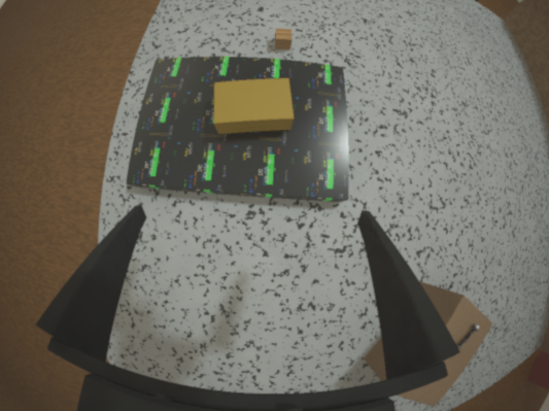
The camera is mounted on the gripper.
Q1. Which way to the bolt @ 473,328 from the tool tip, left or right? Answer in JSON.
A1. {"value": "right"}

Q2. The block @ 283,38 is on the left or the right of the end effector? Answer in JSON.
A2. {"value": "right"}

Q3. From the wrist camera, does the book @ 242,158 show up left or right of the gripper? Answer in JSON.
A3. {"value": "left"}

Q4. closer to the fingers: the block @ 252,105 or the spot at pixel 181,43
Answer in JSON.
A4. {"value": "block @ 252,105"}

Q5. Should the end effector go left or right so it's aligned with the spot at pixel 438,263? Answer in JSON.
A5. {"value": "right"}

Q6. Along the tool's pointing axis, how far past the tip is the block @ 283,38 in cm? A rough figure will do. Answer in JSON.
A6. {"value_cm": 22}

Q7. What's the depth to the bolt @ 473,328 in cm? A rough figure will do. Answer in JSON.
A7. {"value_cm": 14}

